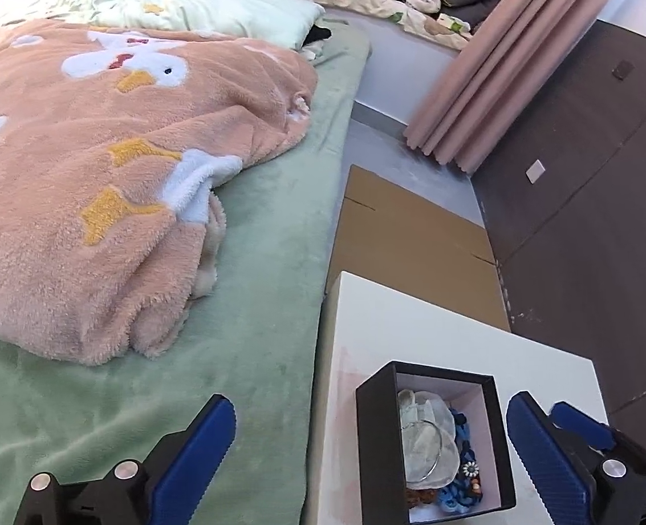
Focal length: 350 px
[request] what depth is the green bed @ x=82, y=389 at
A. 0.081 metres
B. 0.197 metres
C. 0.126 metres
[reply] B.
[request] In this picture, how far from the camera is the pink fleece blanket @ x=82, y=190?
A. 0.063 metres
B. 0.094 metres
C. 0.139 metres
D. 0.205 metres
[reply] D.
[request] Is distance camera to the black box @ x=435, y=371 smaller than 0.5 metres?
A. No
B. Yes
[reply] B.
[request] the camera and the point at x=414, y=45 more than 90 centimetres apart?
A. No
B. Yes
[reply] B.
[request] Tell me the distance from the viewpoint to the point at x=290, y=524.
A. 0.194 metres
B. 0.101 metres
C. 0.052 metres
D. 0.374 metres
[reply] A.
